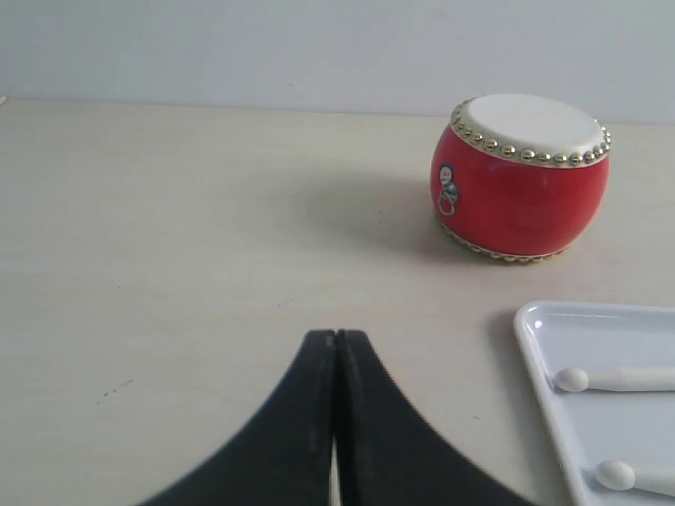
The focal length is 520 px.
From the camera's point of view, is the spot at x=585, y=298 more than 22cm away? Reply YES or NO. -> YES
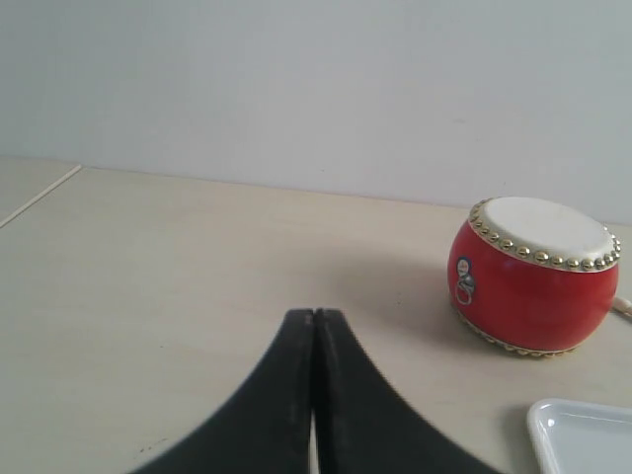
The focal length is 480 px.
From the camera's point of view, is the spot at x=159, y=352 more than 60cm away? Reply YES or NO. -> NO
